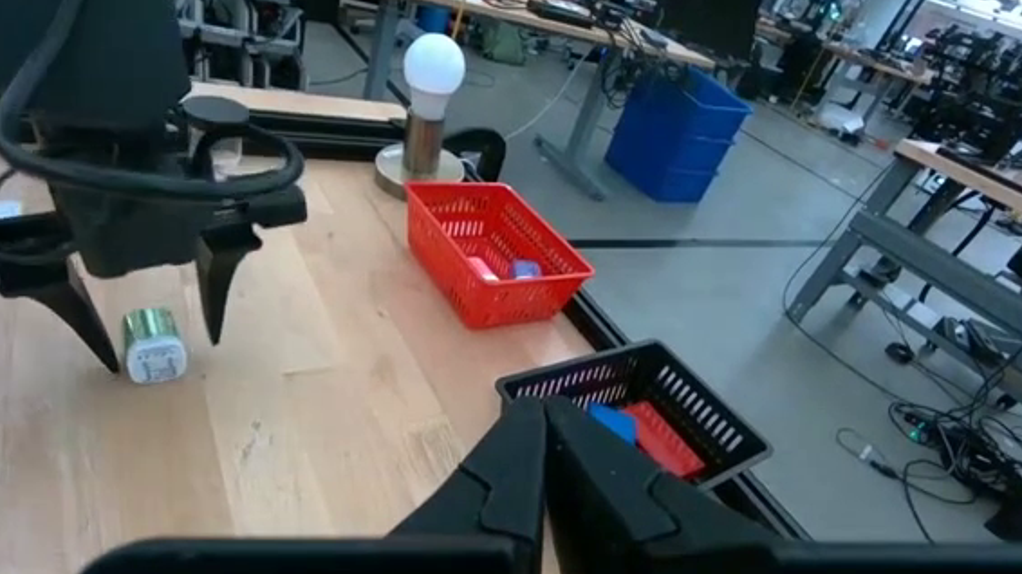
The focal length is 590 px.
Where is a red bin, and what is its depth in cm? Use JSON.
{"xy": [499, 253], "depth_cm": 56.9}
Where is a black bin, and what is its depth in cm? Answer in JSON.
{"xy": [652, 410], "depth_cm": 43.2}
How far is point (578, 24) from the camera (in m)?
2.356
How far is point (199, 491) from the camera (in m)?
0.299
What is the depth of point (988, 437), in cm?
207.9
